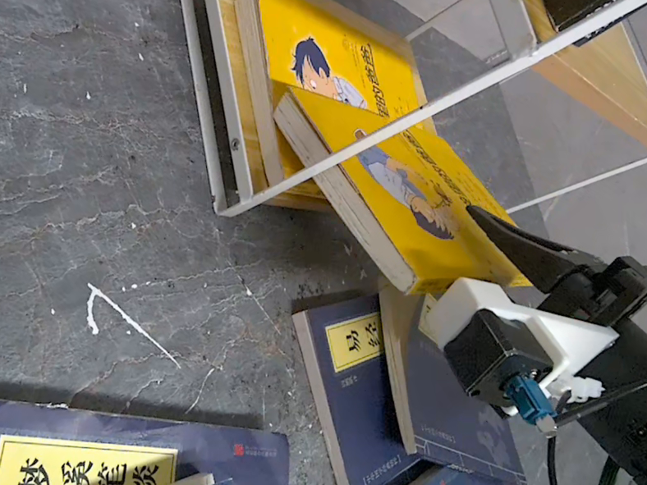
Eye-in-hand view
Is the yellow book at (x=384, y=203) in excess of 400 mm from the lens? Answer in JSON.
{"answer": false}
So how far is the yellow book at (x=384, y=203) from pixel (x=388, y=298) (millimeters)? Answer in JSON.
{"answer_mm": 143}
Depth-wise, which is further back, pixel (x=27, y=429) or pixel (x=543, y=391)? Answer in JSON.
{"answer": "pixel (x=543, y=391)"}
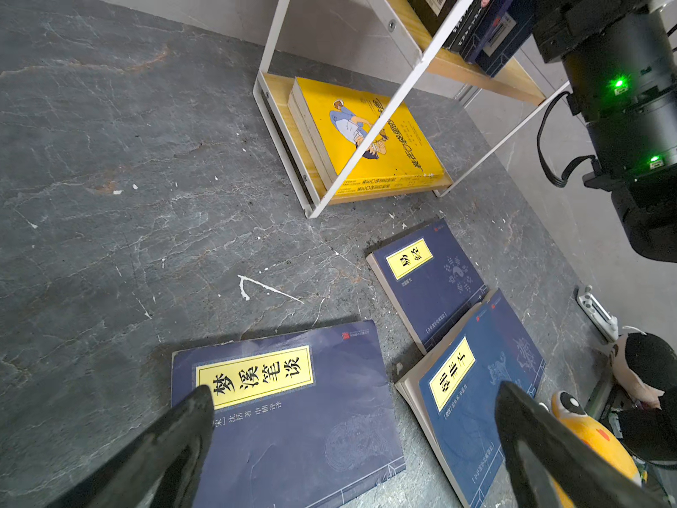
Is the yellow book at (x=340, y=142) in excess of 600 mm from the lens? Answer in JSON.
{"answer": false}
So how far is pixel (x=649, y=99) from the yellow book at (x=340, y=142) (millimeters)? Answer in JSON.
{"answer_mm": 271}
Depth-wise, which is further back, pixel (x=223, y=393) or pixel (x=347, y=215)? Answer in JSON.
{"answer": "pixel (x=347, y=215)"}
